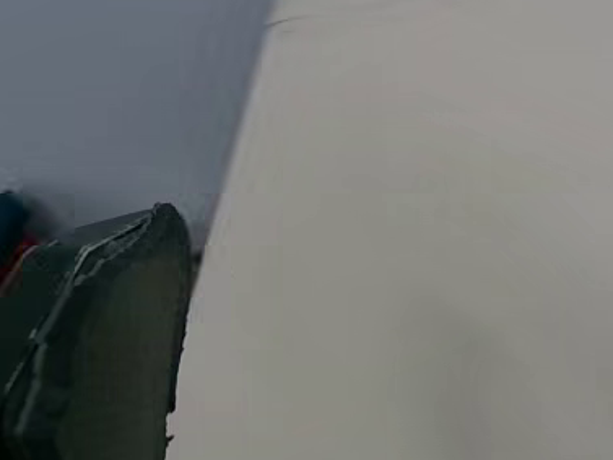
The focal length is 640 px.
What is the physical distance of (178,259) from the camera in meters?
0.10

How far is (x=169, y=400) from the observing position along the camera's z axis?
8.7cm

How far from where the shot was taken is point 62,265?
72 mm

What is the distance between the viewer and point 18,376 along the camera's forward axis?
59mm

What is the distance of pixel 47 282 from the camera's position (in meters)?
0.07

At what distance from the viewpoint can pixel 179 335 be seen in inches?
3.72

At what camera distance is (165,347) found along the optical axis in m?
0.09
